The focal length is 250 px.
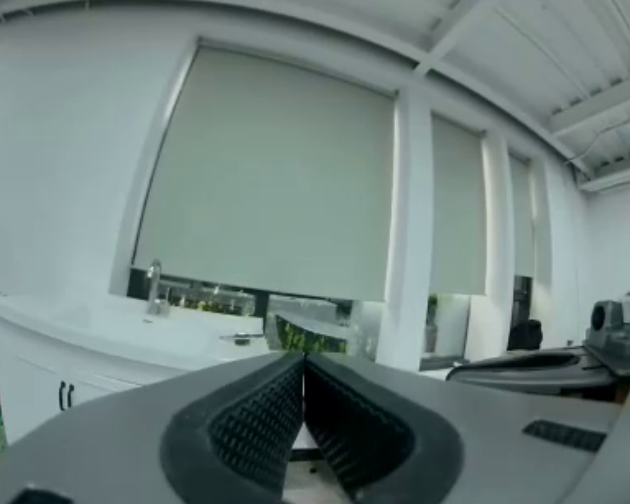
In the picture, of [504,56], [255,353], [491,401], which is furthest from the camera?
[504,56]

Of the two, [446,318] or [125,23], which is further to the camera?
[446,318]

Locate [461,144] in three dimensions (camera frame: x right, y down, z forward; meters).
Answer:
(1.286, -0.909, 1.880)

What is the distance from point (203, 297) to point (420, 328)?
136.7 centimetres

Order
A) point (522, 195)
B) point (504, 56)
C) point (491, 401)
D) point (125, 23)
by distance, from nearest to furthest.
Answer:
point (491, 401)
point (125, 23)
point (504, 56)
point (522, 195)

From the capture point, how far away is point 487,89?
156.3 centimetres

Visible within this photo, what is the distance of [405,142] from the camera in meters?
1.559

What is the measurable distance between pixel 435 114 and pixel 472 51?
0.599 metres

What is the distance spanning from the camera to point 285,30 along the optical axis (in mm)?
1276

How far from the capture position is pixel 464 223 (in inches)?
71.68

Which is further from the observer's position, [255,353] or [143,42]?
[143,42]

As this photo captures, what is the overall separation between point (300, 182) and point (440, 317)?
1.664m

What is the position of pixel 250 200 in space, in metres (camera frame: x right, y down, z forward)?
(-0.362, -0.292, 1.349)

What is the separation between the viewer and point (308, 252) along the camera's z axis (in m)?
1.439

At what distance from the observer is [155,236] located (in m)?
1.189

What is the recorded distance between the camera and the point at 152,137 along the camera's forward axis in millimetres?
1097

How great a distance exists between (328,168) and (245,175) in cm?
51.0

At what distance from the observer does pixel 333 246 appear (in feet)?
4.871

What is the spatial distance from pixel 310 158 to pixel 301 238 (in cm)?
49.6

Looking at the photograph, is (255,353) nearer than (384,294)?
Yes

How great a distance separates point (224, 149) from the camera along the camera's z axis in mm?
1310

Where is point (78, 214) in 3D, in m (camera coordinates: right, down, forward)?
(-1.164, -0.159, 0.916)

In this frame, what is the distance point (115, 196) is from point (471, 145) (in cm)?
264.7
